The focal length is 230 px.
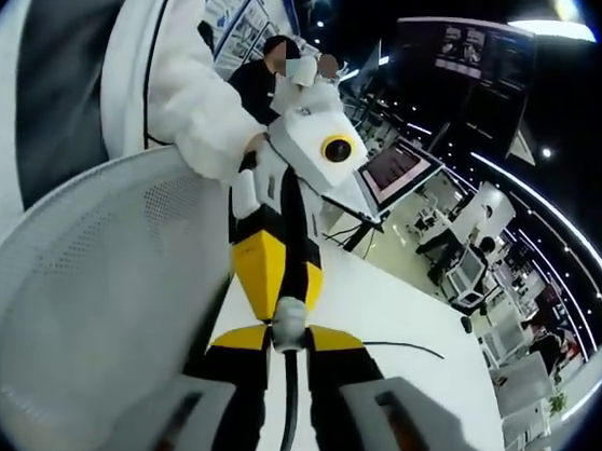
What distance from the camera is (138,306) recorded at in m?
0.178

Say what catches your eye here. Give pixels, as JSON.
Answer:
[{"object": "cable gland", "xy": [290, 323]}]

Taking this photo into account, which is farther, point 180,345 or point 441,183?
point 441,183

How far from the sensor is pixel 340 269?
0.612m

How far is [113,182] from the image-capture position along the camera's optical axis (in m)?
0.130

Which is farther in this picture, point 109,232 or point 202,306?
point 202,306

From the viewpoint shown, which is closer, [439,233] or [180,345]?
[180,345]

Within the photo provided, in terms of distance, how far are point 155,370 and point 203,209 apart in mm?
225

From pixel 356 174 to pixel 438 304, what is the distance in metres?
0.653

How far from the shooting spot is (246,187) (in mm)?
146

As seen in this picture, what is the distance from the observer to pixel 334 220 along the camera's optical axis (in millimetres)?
2247

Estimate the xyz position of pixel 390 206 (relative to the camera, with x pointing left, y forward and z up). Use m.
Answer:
(-0.239, 0.576, 0.051)

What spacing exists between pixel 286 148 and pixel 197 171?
11.4cm

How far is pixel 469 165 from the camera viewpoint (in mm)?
4439

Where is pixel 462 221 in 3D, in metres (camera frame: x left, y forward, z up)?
(-2.524, 2.902, 0.059)

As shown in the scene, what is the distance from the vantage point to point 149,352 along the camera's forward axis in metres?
0.191

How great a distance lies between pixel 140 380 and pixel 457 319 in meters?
1.143

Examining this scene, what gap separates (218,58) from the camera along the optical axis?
76.42 inches
